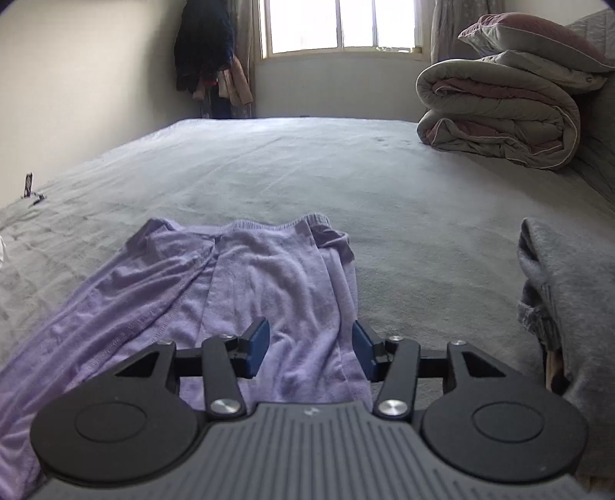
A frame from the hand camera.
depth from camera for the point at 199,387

Approx. 5.5 in.

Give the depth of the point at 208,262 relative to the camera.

Approx. 10.3 in.

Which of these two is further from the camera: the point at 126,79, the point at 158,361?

The point at 126,79.

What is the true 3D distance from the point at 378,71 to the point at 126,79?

Approx. 78.6 in.

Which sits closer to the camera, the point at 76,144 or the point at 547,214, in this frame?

The point at 547,214.

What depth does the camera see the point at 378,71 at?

Approx. 74.7 in.

